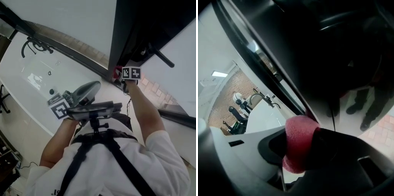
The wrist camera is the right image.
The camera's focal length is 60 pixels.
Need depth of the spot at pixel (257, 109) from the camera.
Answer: Approximately 1.18 meters
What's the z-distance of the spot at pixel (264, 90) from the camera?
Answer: Approximately 2.22 meters
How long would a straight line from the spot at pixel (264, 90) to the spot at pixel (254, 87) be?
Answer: Approximately 1.25 meters
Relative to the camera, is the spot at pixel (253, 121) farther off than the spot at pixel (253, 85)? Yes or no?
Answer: No
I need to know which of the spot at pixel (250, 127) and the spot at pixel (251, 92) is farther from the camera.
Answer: The spot at pixel (251, 92)
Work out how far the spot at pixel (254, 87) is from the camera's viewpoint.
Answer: Approximately 2.83 meters
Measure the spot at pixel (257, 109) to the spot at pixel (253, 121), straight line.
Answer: Approximately 0.36 meters
